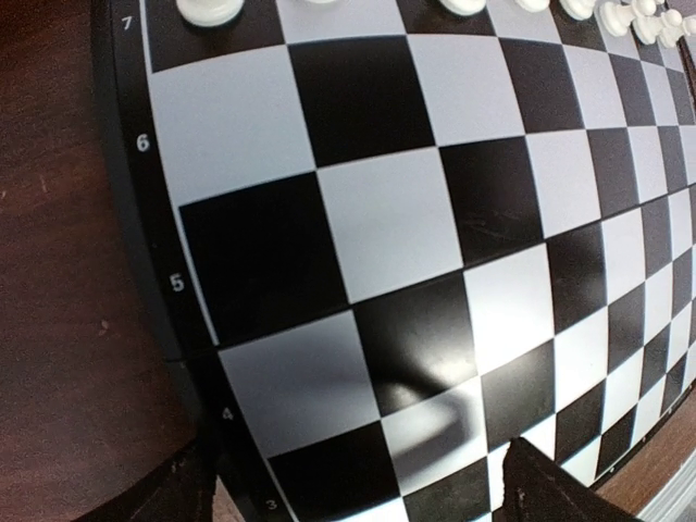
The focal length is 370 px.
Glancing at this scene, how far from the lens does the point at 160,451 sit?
0.091 meters

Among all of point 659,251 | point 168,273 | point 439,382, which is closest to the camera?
point 168,273

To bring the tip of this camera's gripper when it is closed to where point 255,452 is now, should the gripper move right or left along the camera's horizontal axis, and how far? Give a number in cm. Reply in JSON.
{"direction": "left", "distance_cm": 2.7}

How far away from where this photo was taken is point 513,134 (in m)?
0.094

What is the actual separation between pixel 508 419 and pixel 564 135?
9.5 centimetres

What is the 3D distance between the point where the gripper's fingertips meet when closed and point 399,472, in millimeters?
13

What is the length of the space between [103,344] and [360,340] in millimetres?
71

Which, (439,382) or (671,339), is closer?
(439,382)

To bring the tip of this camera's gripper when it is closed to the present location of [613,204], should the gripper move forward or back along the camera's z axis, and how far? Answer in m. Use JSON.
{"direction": "forward", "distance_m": 0.018}

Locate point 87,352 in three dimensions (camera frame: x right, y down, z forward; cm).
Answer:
(-7.5, 2.3, 8.2)

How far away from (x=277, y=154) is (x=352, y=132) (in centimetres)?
1.8

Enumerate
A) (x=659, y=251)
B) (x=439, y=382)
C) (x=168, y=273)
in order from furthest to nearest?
(x=659, y=251), (x=439, y=382), (x=168, y=273)

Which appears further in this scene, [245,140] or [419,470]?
[419,470]

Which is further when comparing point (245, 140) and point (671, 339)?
point (671, 339)

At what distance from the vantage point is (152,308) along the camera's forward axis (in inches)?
2.87

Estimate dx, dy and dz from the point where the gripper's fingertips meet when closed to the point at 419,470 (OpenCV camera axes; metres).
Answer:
(0.018, 0.007, 0.006)

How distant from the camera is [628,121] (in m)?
0.112

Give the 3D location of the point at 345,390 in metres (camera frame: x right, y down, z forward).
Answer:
(-0.003, 0.029, 0.088)

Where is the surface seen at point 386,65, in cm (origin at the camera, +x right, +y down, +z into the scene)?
(0.7, -5.1, 8.1)

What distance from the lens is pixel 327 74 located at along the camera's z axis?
0.077m

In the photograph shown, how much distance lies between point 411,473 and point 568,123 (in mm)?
122

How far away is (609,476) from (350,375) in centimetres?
16.6

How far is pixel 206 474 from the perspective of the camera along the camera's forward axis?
85mm

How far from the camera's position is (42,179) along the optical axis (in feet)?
0.237

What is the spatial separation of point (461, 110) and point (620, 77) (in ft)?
0.298

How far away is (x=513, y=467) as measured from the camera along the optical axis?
0.086 m

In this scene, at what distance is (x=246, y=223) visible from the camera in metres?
0.076
